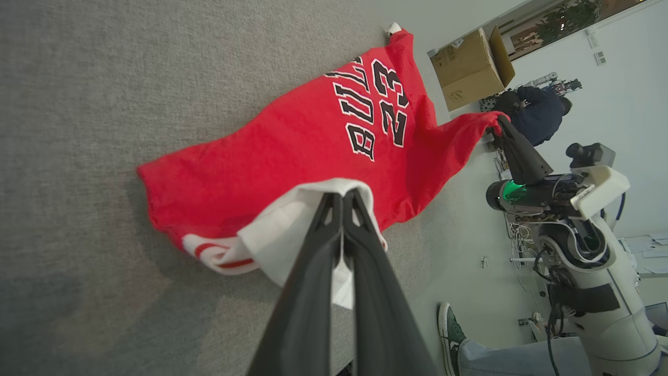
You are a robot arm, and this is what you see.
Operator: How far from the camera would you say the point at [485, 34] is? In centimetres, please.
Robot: I'd say 111.1 cm.
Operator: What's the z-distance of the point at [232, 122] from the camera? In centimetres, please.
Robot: Depth: 15.9 cm.
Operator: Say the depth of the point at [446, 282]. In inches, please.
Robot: It's 41.5 in away.
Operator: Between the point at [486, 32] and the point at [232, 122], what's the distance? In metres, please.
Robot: Best guess: 1.372 m.
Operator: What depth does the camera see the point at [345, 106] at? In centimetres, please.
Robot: 23.5 cm or so.
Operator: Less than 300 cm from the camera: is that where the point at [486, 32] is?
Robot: Yes.
